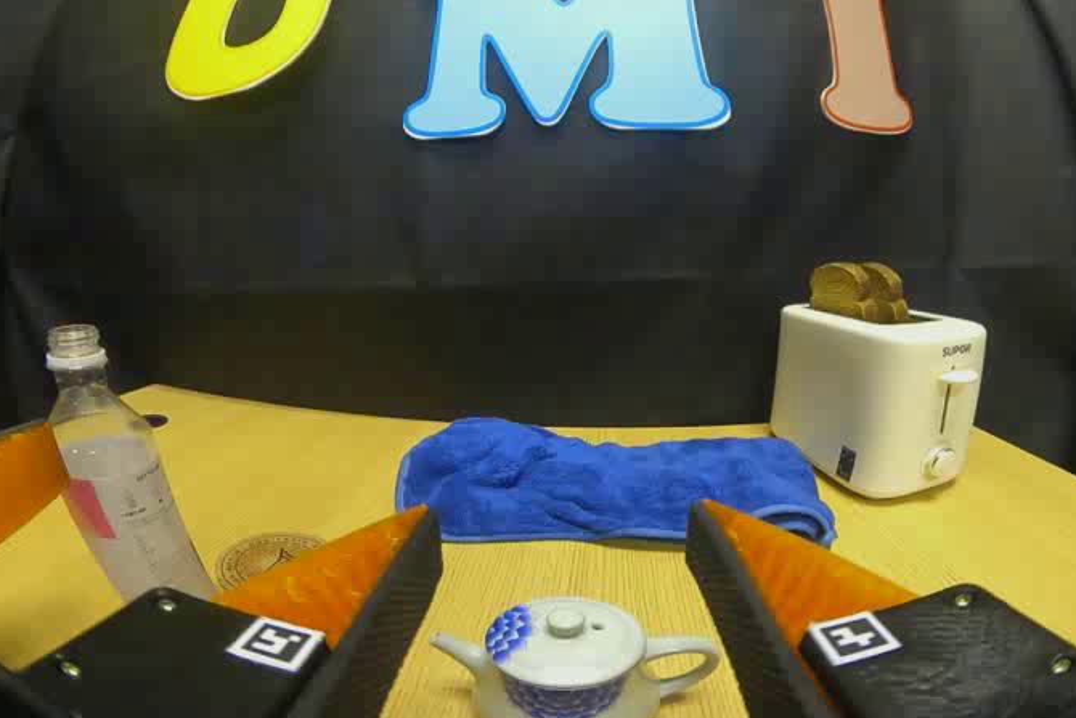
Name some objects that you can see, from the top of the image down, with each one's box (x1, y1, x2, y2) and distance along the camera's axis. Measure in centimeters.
1. white toaster: [771, 304, 986, 498], 26.9 cm
2. blue towel: [395, 418, 835, 548], 29.8 cm

